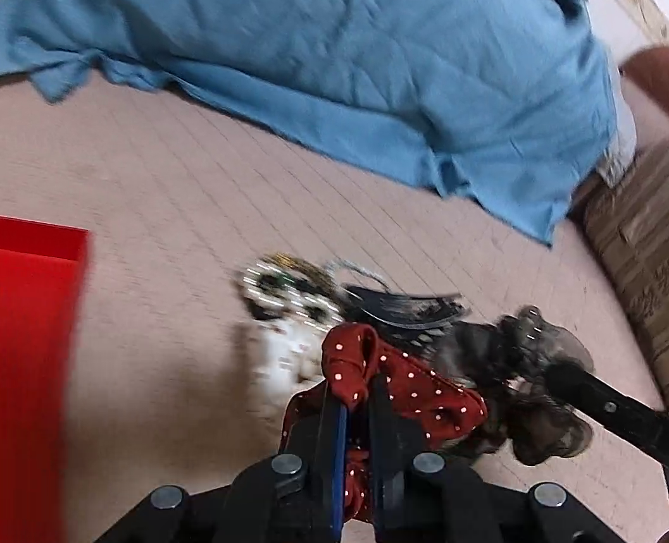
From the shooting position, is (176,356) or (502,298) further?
(502,298)

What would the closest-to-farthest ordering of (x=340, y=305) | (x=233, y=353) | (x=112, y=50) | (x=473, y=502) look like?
(x=473, y=502) → (x=233, y=353) → (x=340, y=305) → (x=112, y=50)

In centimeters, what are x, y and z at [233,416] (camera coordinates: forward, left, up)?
(22.5, 6.4, -8.9)

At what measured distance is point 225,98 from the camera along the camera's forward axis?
433mm

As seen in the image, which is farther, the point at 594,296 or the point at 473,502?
the point at 594,296

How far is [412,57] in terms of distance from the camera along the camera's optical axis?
0.43 m

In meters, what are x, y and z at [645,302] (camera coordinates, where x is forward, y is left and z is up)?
(0.542, -0.566, -0.051)

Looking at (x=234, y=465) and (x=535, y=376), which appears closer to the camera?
(x=535, y=376)

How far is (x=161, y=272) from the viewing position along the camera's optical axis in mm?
265

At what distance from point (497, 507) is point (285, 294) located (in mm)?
227

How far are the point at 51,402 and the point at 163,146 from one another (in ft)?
0.87

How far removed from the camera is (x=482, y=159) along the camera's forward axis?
568 millimetres

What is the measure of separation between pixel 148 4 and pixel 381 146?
1.166ft

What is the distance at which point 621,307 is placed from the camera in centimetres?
58.2

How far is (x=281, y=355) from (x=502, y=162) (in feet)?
1.68

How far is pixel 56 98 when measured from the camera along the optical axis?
1.041 feet

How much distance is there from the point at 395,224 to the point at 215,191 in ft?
0.64

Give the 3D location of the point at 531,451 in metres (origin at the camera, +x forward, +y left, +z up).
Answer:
(0.178, -0.107, -0.099)

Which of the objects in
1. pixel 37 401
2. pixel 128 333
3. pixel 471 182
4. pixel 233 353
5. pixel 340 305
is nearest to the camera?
pixel 37 401

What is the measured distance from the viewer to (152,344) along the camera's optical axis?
23.0 cm

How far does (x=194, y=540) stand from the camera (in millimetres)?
61

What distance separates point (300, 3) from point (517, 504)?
1.594 feet

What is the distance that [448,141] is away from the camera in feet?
1.72
